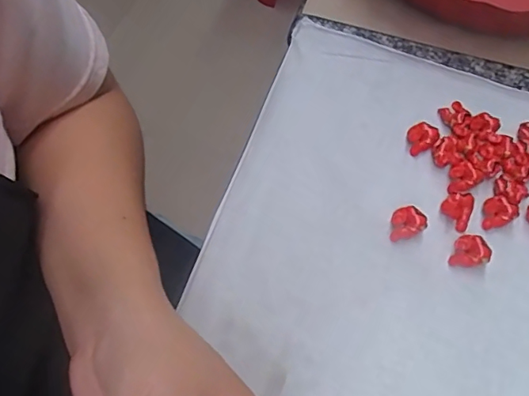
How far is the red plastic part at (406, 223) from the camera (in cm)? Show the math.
Edge pixels: (390, 223), (427, 223)
Actual size ≈ 2.2 cm
Apparent size = 427 − 390 = 37 px
Focal length ≈ 500 px
Depth = focal length × actual size ÷ apparent size = 500 × 2.2 ÷ 37 = 29.7 cm
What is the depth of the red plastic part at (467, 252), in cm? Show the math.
Edge pixels: (449, 256), (491, 256)
Actual size ≈ 2.5 cm
Apparent size = 491 − 449 = 42 px
Depth = focal length × actual size ÷ apparent size = 500 × 2.5 ÷ 42 = 29.8 cm
